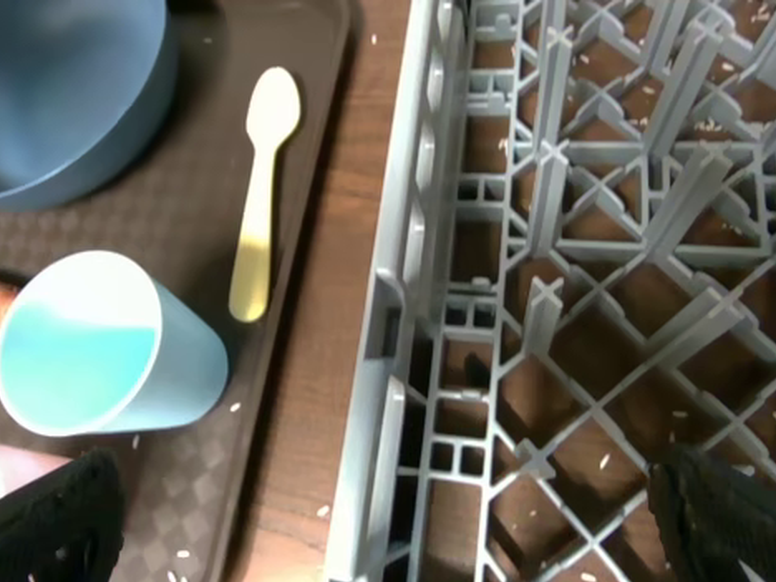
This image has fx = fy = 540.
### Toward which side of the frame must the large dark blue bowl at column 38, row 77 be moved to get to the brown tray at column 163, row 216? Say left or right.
right

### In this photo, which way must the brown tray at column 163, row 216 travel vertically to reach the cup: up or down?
down

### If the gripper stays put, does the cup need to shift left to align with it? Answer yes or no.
No.

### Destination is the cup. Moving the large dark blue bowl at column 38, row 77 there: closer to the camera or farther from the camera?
closer

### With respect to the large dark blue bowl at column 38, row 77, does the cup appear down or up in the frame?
down

